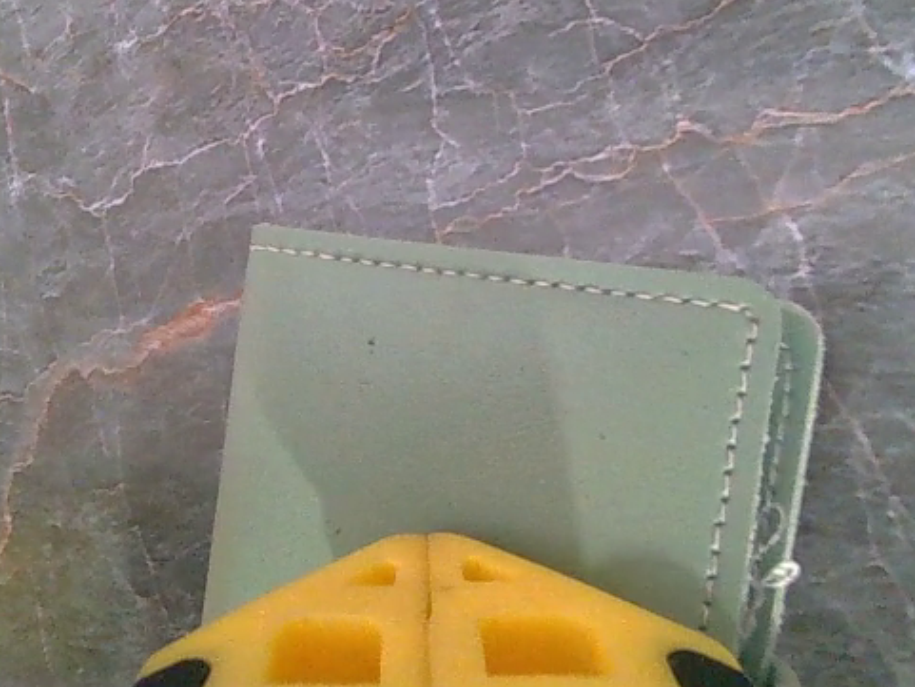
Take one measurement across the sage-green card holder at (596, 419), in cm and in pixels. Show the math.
Real span ≈ 7.3 cm
Opposite edges: (228, 419), (799, 487)
Apparent span = √((799 − 228)² + (487 − 419)²) = 575 px
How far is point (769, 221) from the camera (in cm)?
8.9
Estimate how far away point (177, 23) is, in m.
0.129
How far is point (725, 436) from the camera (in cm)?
8.0
